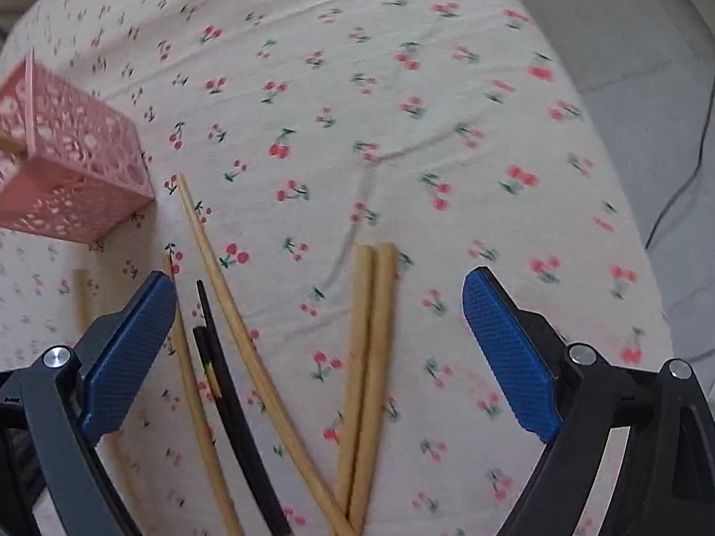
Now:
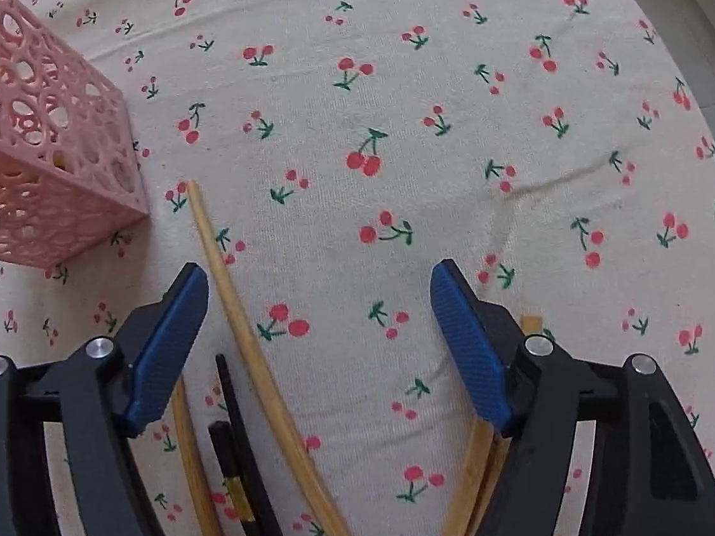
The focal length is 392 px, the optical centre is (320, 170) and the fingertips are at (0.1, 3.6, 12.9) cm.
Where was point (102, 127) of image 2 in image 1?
[119, 145]
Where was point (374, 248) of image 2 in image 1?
[285, 204]
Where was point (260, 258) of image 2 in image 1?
[220, 216]
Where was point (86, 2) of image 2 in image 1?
[96, 52]
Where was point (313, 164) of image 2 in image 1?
[249, 154]
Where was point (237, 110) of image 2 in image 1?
[204, 125]
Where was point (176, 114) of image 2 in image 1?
[167, 131]
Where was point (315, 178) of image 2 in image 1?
[250, 163]
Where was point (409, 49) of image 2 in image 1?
[311, 70]
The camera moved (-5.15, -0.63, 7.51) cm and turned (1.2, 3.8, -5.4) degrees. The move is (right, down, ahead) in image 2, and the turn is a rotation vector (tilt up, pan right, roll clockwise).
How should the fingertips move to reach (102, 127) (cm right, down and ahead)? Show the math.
Same point in image 1: (119, 145)
Lens distortion: too large to triangulate
Depth by eye ≈ 13.9 cm
Right of the camera ≈ -8.7 cm
Down from the camera ≈ -1.7 cm
From the fingertips = (right, down, depth) − fingertips = (-8.7, -1.7, 13.9) − (0.1, 3.6, 12.9) = (-8.8, -5.3, 1.0) cm
Between the fingers? no
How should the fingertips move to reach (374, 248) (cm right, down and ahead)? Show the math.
Same point in image 1: (285, 204)
Lens distortion: small
Without the rotation = (285, 204) rotated by (-1.2, -3.8, 5.4) degrees = (255, 208)
Parallax in x = 255 − 374 = -119 px
Pixels from centre = 255 − 320 = -65 px
Depth = (focal length × move right − pixels from centre × move ahead) / parallax = (392 × (-5.15) − (-65) × 7.51) / (-119) = (-2018.8 − (-488.15)) / (-119) = -1530.65 / (-119) = 12.9 cm
Right of the camera = (x − centre x) × depth / focal length = (374 − 320) × 12.9 / 392 = 1.8 cm
Down from the camera = (y − centre y) × depth / focal length = (248 − 170) × 12.9 / 392 = 2.6 cm
From the fingertips = (right, down, depth) − fingertips = (1.8, 2.6, 12.9) − (0.1, 3.6, 12.9) = (1.7, -1.0, 0.0) cm
Between the fingers? maybe
